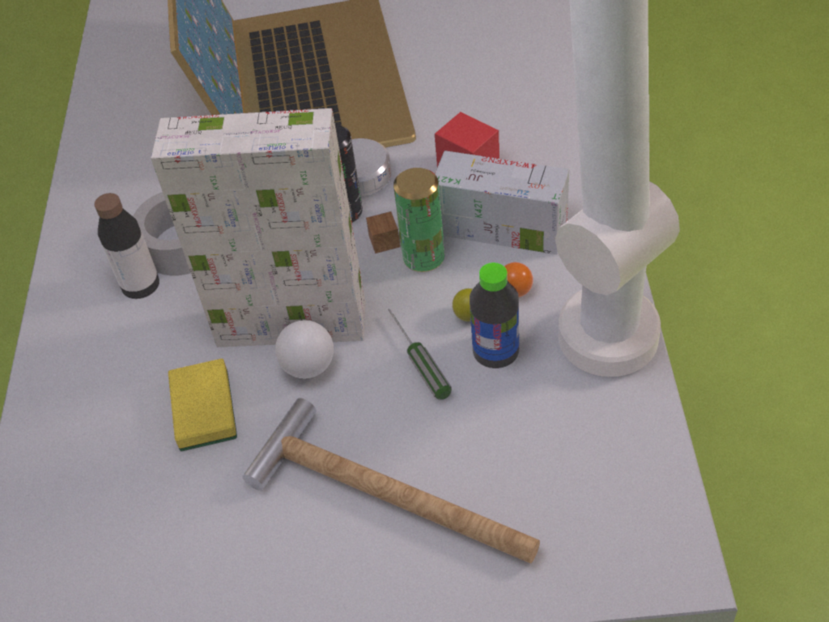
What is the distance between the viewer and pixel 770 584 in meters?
1.755

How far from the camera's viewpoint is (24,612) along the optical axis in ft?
3.669

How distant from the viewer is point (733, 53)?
261.2 cm

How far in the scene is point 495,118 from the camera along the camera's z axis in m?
1.549

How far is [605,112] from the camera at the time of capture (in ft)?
3.293

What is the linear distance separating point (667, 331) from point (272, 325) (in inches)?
40.71

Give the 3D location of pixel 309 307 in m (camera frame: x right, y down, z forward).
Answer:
(-0.120, -0.004, 1.263)

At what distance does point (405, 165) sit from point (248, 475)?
0.524m

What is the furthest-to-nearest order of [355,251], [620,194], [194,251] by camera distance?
[355,251] > [194,251] > [620,194]

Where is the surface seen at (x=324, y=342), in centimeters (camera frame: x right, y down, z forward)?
(-10.2, 3.6, 124.5)

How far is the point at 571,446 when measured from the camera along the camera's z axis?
1.194 m

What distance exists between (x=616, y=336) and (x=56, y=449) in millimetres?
642

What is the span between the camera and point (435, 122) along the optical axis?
61.16 inches

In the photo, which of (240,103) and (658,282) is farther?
(658,282)

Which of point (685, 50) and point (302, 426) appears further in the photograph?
point (685, 50)

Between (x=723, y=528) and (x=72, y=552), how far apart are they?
1.101 m

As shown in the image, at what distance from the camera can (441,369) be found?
1.274 metres
